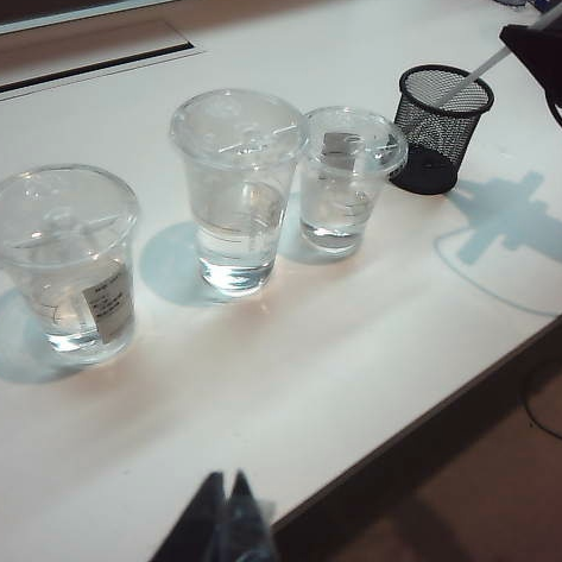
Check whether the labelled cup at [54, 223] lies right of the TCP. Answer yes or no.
No
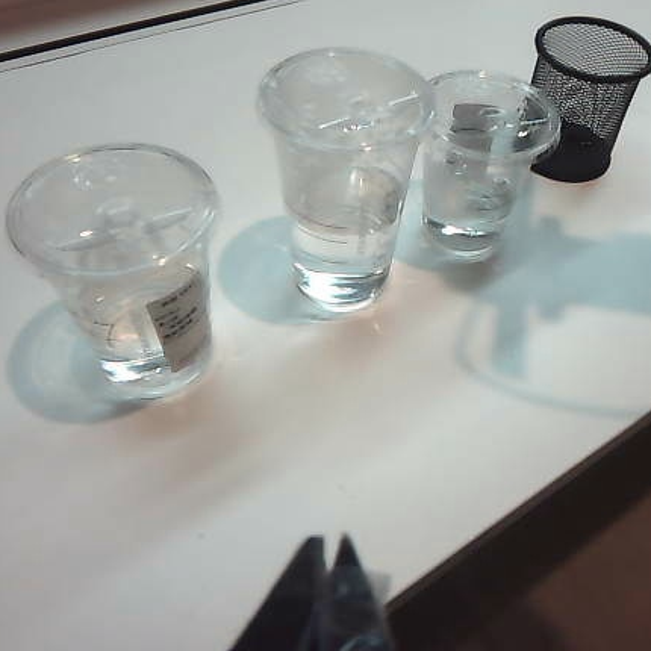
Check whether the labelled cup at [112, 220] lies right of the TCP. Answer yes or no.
No
